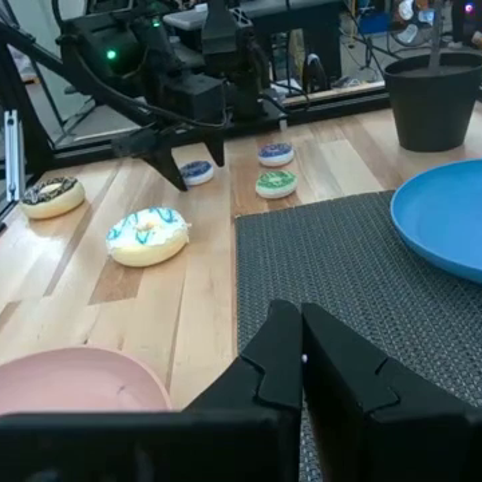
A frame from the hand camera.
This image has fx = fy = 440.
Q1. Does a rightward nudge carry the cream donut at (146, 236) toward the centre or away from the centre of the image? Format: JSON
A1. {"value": "toward the centre"}

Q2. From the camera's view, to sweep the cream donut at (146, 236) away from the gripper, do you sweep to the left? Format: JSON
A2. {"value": "yes"}

